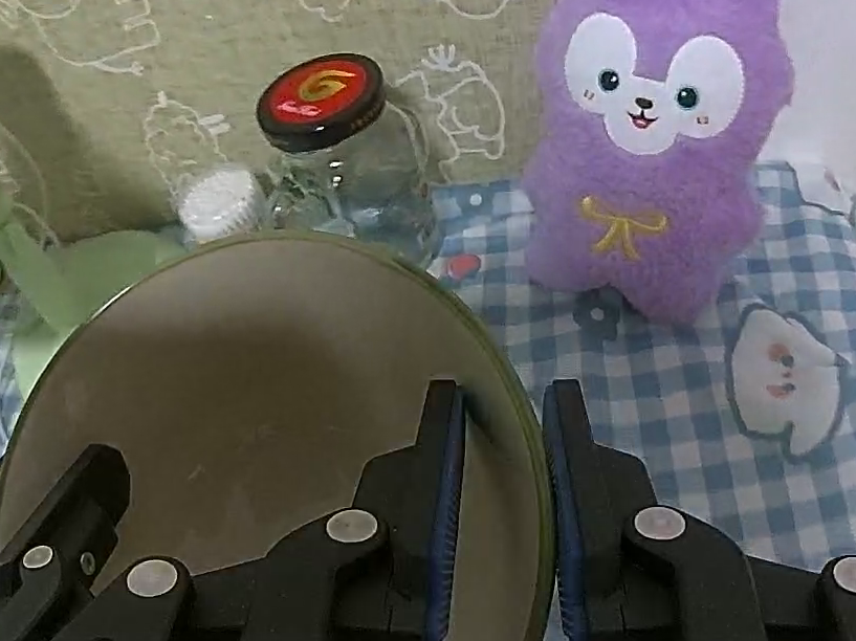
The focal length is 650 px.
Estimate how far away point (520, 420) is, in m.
0.10
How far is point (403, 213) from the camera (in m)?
0.37
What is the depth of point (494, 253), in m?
0.42
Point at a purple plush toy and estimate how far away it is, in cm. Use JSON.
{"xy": [653, 158], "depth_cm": 30.8}
